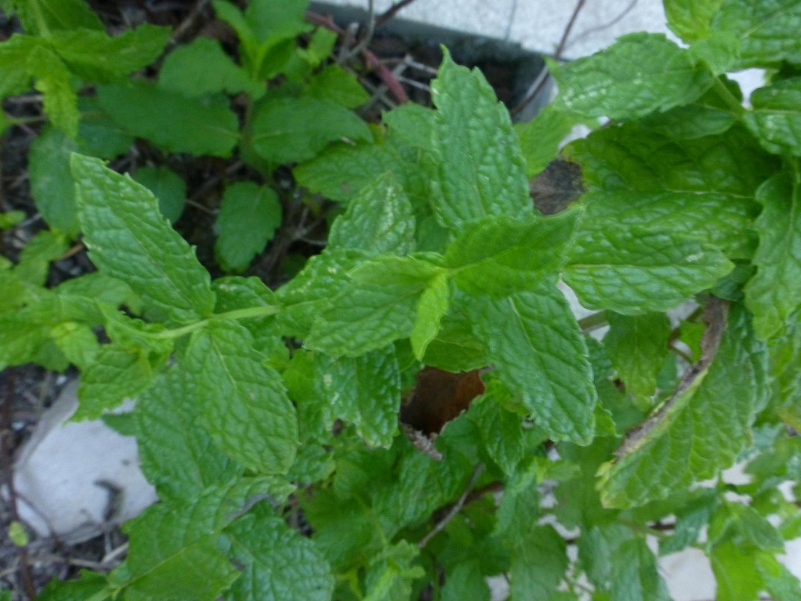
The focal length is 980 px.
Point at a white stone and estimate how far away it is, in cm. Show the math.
Position in the image: (77, 473)
Endpoints: (51, 407), (99, 531)
Size in the image = √((99 - 51)² + (531 - 407)²) = 133 px
Real size ≈ 5.2 cm
Distance from the camera = focal length × real size / size in the image = 980 × 5.2 / 133 = 38.3 cm
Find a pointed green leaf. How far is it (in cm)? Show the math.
Position in the image: (695, 424)
Endpoints: (624, 506), (763, 345)
Size in the image = √((763 - 624)² + (506 - 345)²) = 213 px
Real size ≈ 5.9 cm
Distance from the camera = focal length × real size / size in the image = 980 × 5.9 / 213 = 27.1 cm
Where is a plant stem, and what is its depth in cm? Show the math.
Position in the image: (219, 315)
Endpoints: (140, 333), (280, 308)
Size in the image = √((280 - 140)² + (333 - 308)²) = 142 px
Real size ≈ 3.5 cm
Distance from the camera = focal length × real size / size in the image = 980 × 3.5 / 142 = 24.2 cm
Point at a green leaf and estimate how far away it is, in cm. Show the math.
Position in the image: (675, 182)
Endpoints: (566, 155), (752, 197)
Size in the image = √((752 - 566)² + (197 - 155)²) = 191 px
Real size ≈ 5.2 cm
Distance from the camera = focal length × real size / size in the image = 980 × 5.2 / 191 = 26.7 cm
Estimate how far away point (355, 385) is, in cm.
24.5
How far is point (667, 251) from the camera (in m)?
0.227
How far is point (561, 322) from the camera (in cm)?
22.7
